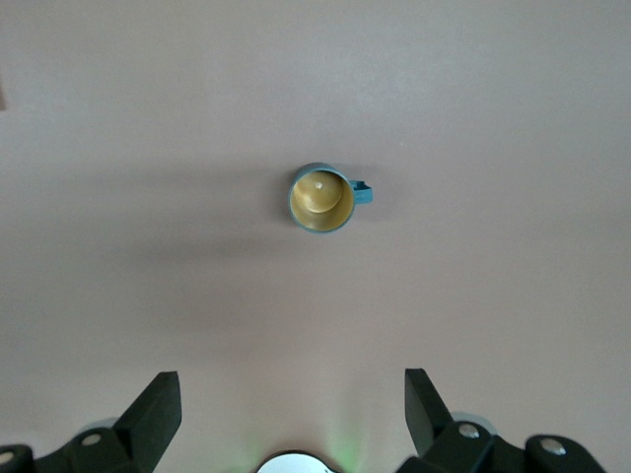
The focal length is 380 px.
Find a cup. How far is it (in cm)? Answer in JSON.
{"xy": [322, 199], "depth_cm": 54.7}
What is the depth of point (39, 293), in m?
0.59
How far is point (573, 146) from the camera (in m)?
0.55
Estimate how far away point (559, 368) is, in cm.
66.1
